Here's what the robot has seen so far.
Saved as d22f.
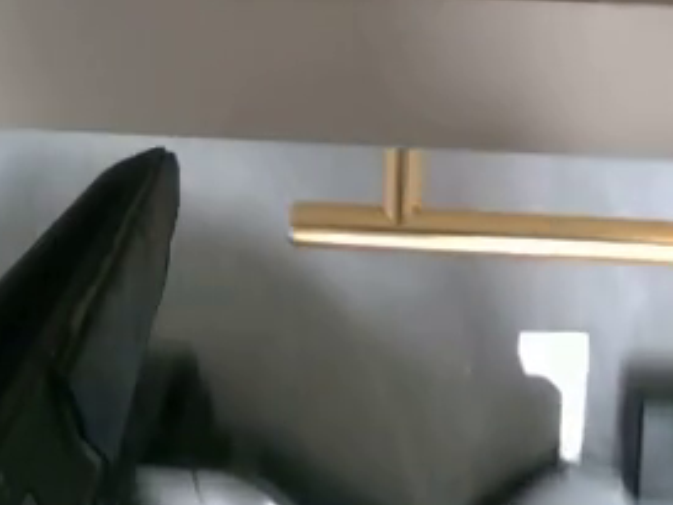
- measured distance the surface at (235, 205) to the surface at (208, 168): 3.7 cm
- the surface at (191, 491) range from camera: 45.5 cm
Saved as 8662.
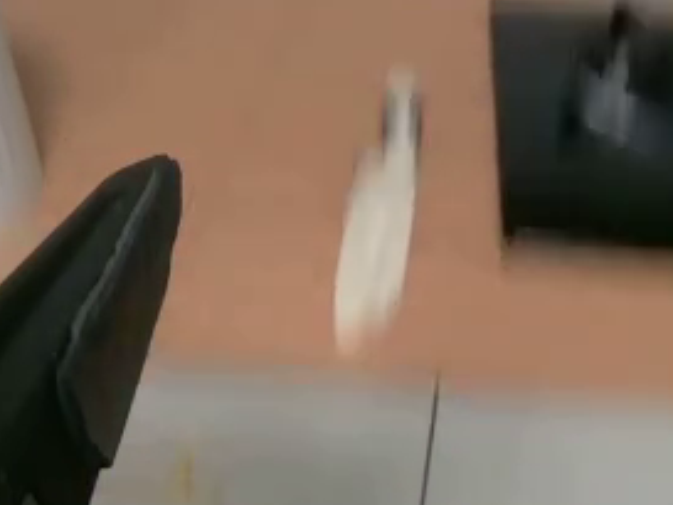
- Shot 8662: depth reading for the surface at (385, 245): 48.1 cm
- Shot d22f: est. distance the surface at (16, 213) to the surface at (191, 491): 33.0 cm
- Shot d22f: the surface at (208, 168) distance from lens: 65.9 cm
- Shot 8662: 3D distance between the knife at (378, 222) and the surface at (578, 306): 13.0 cm
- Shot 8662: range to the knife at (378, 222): 49.3 cm
